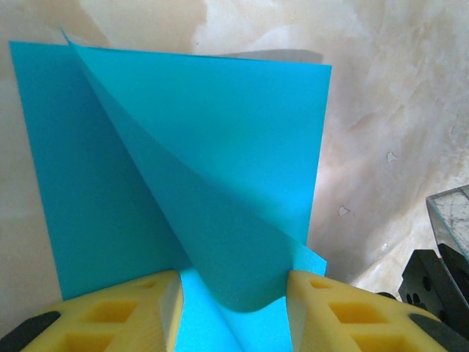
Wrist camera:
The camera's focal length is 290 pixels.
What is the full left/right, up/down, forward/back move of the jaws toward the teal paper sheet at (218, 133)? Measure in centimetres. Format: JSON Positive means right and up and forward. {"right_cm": -0.4, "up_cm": 4.6, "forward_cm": 1.3}
